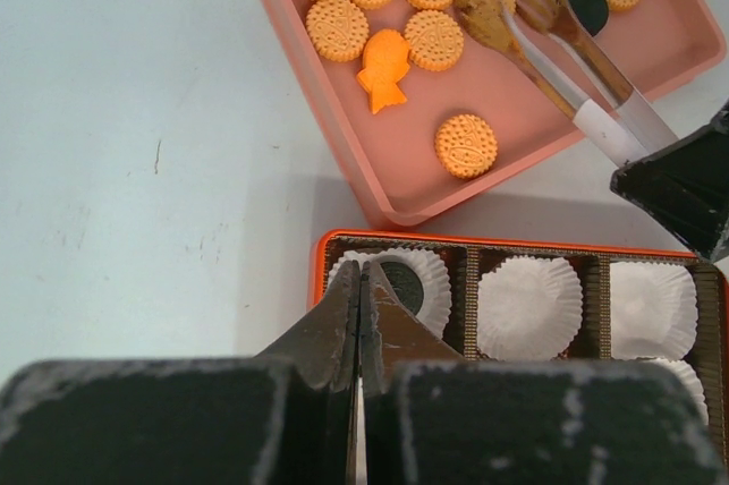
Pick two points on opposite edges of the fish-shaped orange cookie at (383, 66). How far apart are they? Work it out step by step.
Real size ≈ 6.1 cm
Edge pixels: (380, 109), (386, 29)
Size in pixels = sqrt((386 - 380)^2 + (109 - 29)^2) = 80 px
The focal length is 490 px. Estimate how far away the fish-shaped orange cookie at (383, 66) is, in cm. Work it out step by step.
Distance = focal length * real size / size in pixels = 490 * 6.1 / 80 = 37.4 cm
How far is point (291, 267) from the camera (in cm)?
35.5
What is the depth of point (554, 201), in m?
0.404
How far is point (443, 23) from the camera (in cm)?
37.7
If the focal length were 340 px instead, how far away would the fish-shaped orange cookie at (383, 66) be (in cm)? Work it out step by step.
Distance = focal length * real size / size in pixels = 340 * 6.1 / 80 = 25.9 cm
